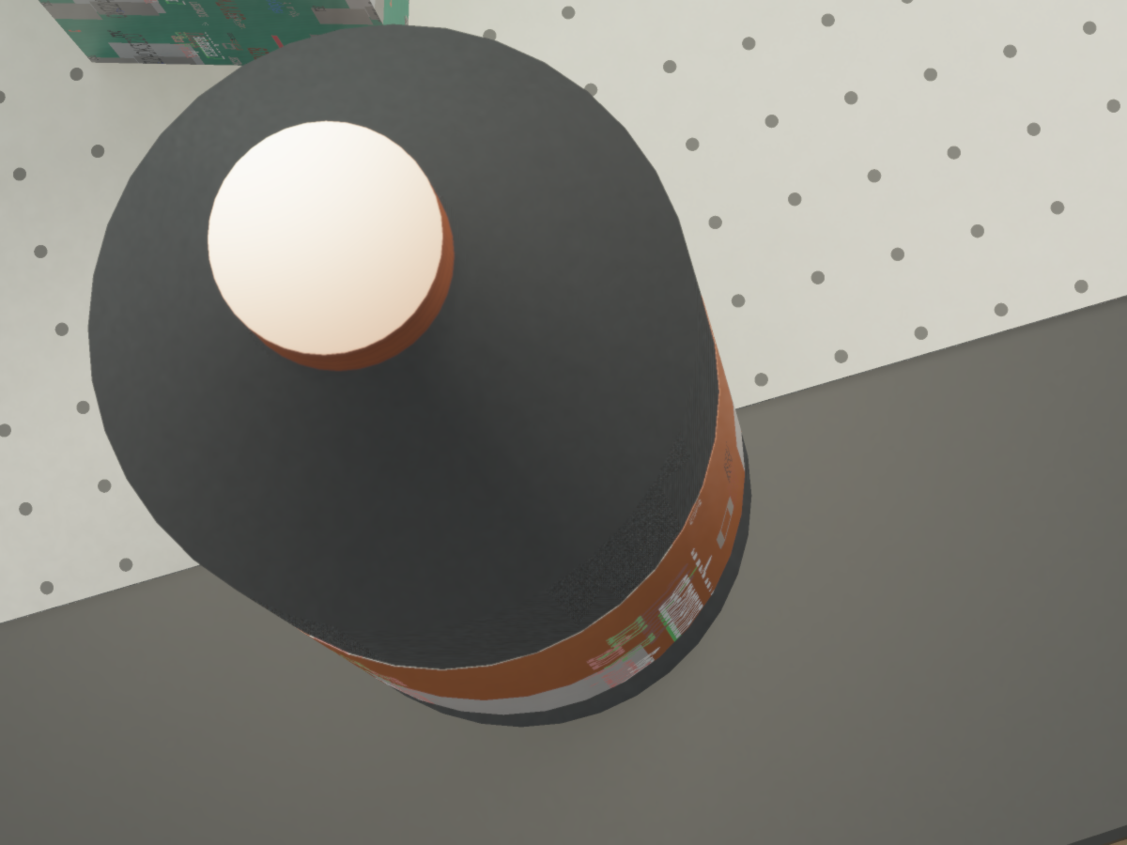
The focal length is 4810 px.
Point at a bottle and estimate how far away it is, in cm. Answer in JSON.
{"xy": [426, 372], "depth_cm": 63.8}
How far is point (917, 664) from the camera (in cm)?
91.3
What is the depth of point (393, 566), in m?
0.671
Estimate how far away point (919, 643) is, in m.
0.913
